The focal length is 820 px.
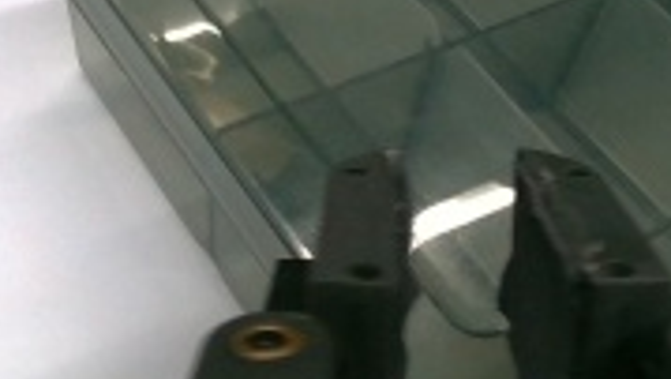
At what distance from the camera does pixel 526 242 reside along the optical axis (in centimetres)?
9.5

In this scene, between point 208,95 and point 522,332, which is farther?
point 208,95

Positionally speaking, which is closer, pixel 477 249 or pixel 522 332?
pixel 522 332

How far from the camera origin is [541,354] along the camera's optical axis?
88 mm

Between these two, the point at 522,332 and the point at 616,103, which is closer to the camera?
the point at 522,332

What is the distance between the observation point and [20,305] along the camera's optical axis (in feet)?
0.515

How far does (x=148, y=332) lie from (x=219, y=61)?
0.175ft

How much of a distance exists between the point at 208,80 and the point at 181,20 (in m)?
0.015

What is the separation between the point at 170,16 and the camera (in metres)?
0.147

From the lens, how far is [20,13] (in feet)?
0.667

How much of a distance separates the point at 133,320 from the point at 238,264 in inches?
0.93

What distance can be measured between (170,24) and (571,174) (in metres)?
0.079

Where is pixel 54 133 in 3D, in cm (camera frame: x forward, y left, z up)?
(18.3, 6.0, 1.2)

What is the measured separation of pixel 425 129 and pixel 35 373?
8.4 cm

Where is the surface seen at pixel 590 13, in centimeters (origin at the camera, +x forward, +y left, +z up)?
(17.6, -5.6, 3.9)

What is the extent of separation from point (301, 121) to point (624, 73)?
8.2 cm

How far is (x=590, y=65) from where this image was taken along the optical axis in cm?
18.6

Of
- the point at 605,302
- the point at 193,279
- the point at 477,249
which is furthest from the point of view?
the point at 193,279

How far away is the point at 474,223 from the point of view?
125 millimetres

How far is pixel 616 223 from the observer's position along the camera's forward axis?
0.087 m

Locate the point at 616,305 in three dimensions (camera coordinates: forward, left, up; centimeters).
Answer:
(7.5, -2.7, -1.1)

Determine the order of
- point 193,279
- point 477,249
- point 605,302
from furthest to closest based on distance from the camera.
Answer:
point 193,279, point 477,249, point 605,302

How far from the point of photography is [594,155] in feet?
0.637
